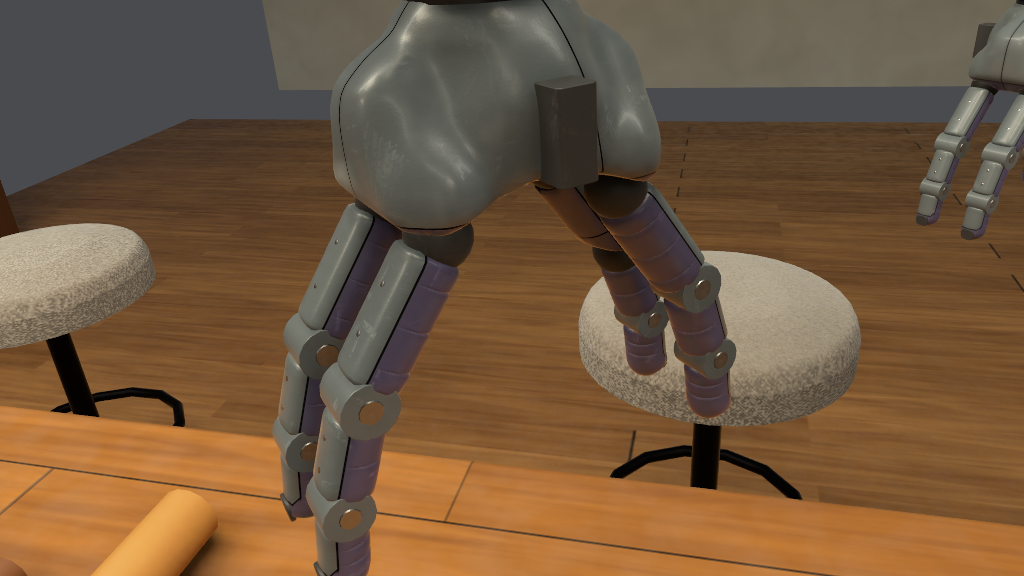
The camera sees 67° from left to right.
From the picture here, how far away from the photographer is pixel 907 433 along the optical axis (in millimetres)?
1987

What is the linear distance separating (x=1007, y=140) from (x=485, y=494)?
56.6 cm

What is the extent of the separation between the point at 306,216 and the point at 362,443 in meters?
3.589

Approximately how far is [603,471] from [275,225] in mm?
2274

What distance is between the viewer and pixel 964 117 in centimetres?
70.2

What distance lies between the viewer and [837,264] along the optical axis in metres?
2.892

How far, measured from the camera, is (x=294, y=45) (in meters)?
6.269

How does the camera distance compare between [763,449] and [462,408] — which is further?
[462,408]

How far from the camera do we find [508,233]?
11.011ft

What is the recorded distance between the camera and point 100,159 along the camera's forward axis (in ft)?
15.896

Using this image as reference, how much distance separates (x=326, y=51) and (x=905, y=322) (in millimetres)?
5056

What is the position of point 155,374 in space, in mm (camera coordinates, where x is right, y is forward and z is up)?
(-1135, 2472, -275)

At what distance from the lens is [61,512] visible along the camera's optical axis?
76.8 cm

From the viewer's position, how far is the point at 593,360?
3.587 feet

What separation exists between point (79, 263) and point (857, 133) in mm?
4134

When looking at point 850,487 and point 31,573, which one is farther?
point 850,487

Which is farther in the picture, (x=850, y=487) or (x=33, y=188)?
(x=33, y=188)

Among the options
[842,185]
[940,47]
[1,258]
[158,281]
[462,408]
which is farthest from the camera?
[940,47]

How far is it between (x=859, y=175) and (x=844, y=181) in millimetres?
124

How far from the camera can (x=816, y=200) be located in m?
3.490

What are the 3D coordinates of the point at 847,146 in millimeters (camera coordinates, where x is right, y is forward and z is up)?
(1805, 4176, 761)

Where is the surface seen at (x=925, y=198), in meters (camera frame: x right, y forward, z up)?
(0.387, 0.726, 0.084)

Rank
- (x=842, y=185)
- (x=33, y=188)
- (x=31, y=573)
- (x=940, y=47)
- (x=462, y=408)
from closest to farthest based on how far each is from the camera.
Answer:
(x=31, y=573), (x=462, y=408), (x=842, y=185), (x=33, y=188), (x=940, y=47)
